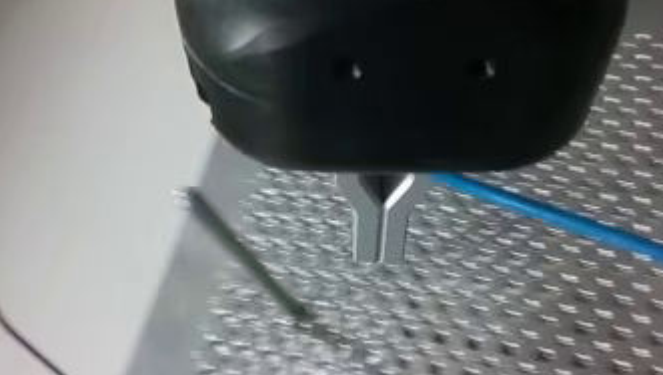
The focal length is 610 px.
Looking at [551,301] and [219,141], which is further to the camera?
[219,141]

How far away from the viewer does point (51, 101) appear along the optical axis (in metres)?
0.599

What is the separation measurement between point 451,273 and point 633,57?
0.212m

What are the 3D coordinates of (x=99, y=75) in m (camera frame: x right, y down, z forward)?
(-0.228, -0.110, 0.608)

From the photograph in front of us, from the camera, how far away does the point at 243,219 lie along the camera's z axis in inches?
18.23

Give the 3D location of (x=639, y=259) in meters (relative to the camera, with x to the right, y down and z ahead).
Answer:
(0.188, 0.044, 0.369)

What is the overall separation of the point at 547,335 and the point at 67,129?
0.457 m

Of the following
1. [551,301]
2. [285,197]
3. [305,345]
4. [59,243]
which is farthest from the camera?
[59,243]

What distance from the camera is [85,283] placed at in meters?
0.472

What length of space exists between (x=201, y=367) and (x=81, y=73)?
1.164 feet

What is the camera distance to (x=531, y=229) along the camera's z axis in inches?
15.65

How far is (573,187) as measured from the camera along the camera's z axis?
405 mm

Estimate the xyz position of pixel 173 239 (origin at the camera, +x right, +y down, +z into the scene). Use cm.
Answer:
(-12.3, 4.1, 47.2)

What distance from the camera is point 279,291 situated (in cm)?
37.5

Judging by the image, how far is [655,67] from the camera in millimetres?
438

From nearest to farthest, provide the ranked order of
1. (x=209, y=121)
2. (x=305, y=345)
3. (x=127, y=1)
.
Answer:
(x=305, y=345) < (x=209, y=121) < (x=127, y=1)

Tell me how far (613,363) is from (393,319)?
0.426 feet

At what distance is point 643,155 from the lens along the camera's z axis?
404mm

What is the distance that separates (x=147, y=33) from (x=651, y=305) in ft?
1.679

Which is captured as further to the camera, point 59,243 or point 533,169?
point 59,243

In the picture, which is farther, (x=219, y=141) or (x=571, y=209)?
(x=219, y=141)

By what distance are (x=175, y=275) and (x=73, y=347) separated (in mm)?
91

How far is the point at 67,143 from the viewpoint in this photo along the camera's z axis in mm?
565
